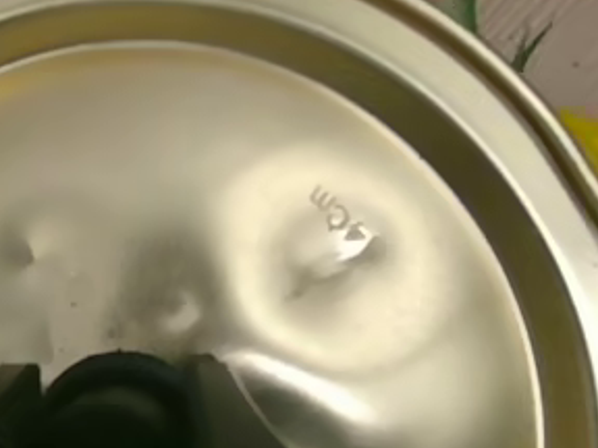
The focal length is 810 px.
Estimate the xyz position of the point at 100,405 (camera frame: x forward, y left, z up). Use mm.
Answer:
(113, 28, -26)

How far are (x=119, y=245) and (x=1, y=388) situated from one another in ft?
0.125

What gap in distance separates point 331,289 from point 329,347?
10 mm

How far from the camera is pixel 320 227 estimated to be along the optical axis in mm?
142

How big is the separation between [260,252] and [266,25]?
39 mm

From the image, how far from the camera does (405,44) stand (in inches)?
5.34

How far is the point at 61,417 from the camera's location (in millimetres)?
112

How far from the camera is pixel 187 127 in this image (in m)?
0.141

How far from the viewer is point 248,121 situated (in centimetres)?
14.2

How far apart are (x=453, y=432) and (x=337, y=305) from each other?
0.096 feet

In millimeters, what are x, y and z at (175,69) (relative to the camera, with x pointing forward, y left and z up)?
(141, 22, 27)

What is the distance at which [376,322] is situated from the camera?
0.468 ft

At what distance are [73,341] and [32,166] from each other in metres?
0.032

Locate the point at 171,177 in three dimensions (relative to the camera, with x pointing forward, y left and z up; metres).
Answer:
(0.142, 0.023, 0.008)

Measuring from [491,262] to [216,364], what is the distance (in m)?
0.050

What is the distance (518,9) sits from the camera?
310 mm

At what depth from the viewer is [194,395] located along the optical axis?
0.118 metres

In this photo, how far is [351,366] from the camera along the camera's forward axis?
0.467 feet
